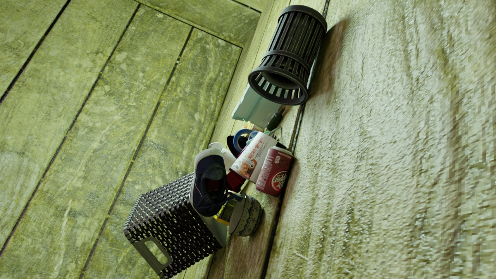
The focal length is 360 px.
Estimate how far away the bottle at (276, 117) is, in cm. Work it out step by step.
Edge pixels: (284, 107), (268, 130)
Physical span ≈ 8.7 cm
Span in the image = √((284 − 268)² + (130 − 107)²) = 28 px
Distance from the camera = focal length × physical span ÷ span in the image = 360 × 8.7 ÷ 28 = 111.9 cm
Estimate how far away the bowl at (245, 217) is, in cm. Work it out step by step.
Edge pixels: (253, 197), (238, 236)
Physical span ≈ 11.0 cm
Span in the image = √((253 − 238)² + (236 − 197)²) = 42 px
Distance from the camera = focal length × physical span ÷ span in the image = 360 × 11.0 ÷ 42 = 94.3 cm
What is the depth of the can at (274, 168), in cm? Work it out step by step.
Edge pixels: (283, 148), (266, 193)
Physical span ≈ 11.6 cm
Span in the image = √((283 − 266)² + (193 − 148)²) = 48 px
Distance from the camera = focal length × physical span ÷ span in the image = 360 × 11.6 ÷ 48 = 87.0 cm
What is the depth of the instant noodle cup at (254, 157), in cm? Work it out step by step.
Edge pixels: (272, 137), (239, 175)
Physical span ≈ 13.2 cm
Span in the image = √((272 − 239)² + (175 − 137)²) = 50 px
Distance from the camera = focal length × physical span ÷ span in the image = 360 × 13.2 ÷ 50 = 95.0 cm
